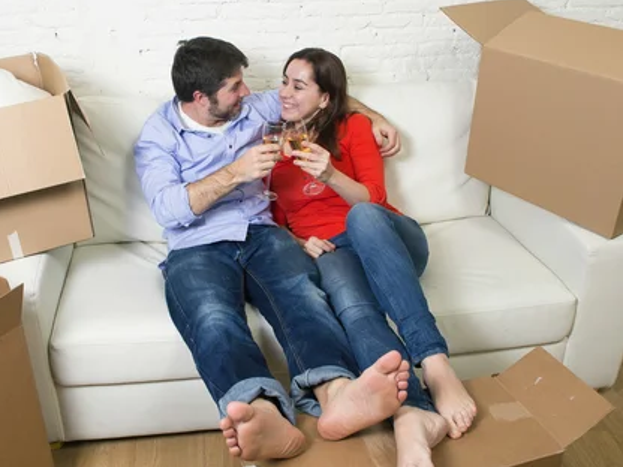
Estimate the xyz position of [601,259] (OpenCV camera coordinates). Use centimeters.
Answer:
(73, 7, 196)

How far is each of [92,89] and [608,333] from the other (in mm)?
1670

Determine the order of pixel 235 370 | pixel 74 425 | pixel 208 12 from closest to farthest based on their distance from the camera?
pixel 235 370 < pixel 74 425 < pixel 208 12

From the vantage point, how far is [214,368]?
1.60 metres

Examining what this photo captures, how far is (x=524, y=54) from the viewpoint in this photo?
2.00 m

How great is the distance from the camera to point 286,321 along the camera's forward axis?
1.77 meters

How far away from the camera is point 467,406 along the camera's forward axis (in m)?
1.53

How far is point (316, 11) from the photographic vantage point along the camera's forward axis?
7.79 ft

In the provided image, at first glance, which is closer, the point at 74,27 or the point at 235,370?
the point at 235,370

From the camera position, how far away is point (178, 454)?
197cm

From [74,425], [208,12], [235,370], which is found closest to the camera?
[235,370]

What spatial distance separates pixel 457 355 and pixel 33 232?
3.66 feet

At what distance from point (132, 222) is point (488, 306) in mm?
1017

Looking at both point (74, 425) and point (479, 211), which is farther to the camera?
point (479, 211)

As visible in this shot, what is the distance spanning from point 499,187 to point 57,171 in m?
1.20

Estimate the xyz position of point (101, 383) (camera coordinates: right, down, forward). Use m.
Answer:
(-0.52, 0.37, 1.85)

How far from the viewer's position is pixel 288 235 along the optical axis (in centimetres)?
200

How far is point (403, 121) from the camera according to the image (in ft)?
7.62

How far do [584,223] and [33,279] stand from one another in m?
1.39

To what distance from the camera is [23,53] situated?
2.26m

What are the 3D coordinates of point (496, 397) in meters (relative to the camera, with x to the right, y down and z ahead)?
(0.39, 0.34, 1.61)

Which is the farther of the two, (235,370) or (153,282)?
(153,282)

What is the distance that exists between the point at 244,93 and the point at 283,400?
82 cm
